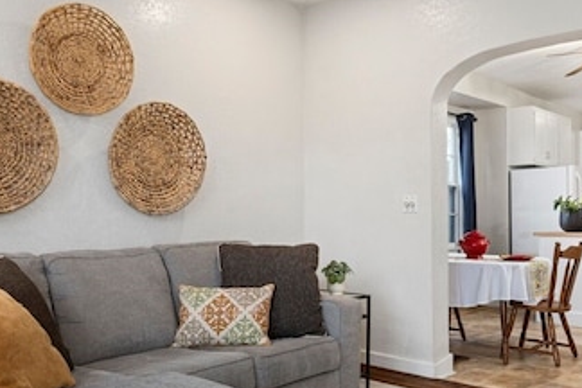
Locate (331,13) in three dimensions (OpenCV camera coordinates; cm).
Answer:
(31, -135, 469)

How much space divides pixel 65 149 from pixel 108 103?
37cm

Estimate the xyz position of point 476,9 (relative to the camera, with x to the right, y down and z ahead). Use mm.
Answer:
(1167, -1149, 3876)

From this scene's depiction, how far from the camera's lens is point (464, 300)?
451 cm

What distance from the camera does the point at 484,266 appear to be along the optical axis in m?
4.43

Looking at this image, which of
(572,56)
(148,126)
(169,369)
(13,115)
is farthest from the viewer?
(572,56)

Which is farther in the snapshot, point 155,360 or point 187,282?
point 187,282

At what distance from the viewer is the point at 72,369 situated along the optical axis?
8.15 ft

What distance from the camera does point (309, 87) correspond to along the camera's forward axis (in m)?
4.81

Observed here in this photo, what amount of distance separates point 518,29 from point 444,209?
1236 mm

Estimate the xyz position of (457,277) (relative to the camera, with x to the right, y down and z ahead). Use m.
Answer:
(1.25, 0.63, 4.57)

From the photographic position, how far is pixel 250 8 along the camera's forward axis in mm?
4462

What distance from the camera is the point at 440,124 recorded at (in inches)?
165

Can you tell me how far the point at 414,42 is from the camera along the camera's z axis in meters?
4.17

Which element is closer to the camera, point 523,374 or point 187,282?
point 187,282

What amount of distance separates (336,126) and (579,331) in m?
3.09

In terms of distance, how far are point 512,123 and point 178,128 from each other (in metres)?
4.89

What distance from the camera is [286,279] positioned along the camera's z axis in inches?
128

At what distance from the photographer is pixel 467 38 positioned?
391cm

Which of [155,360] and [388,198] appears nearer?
[155,360]

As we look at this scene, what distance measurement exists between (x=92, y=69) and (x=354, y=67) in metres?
1.89

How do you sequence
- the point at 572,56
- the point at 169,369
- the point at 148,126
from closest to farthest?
the point at 169,369, the point at 148,126, the point at 572,56

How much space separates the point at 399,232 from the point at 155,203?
5.46 ft
